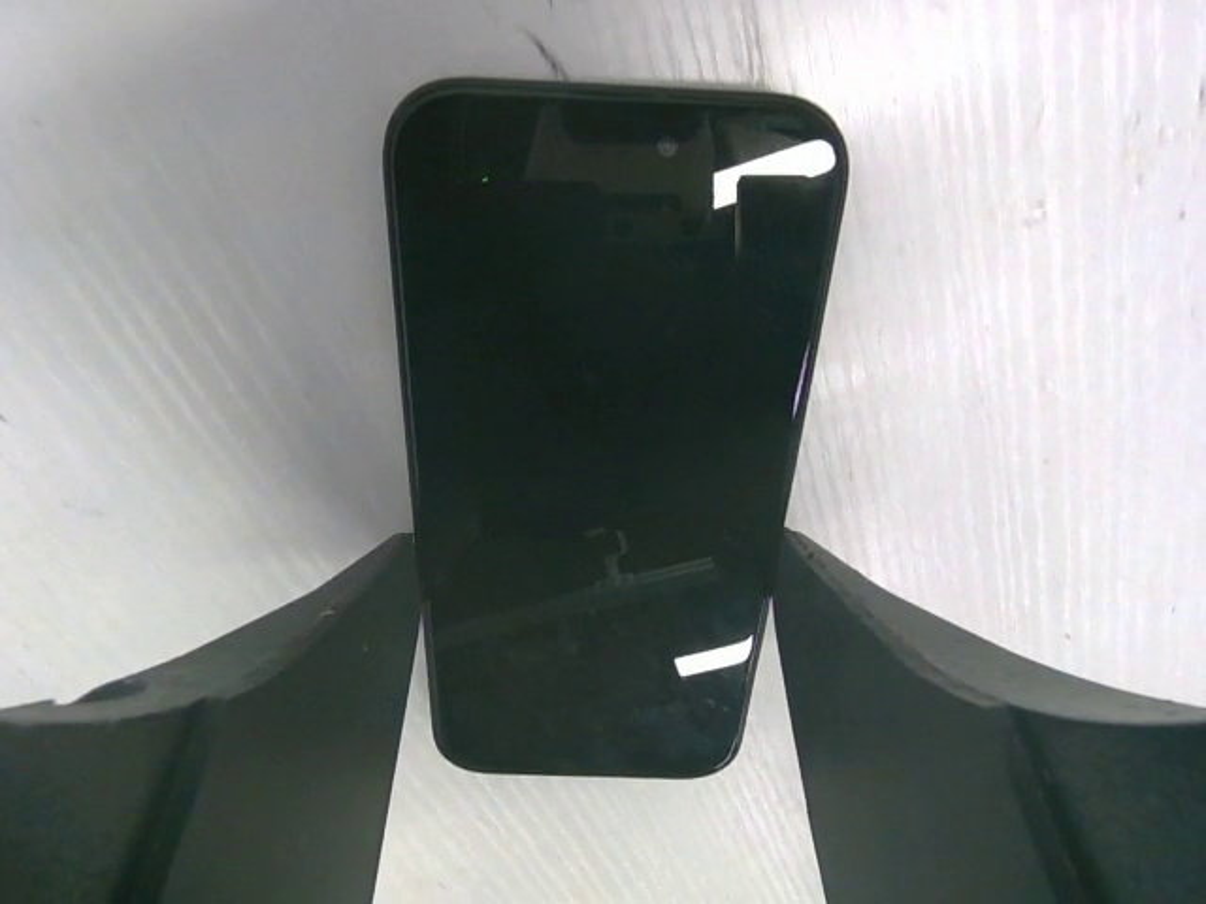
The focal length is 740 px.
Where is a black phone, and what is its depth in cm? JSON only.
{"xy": [613, 377], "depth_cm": 12.8}
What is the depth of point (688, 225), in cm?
11.7
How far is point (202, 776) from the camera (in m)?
0.07
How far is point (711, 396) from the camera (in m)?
0.13
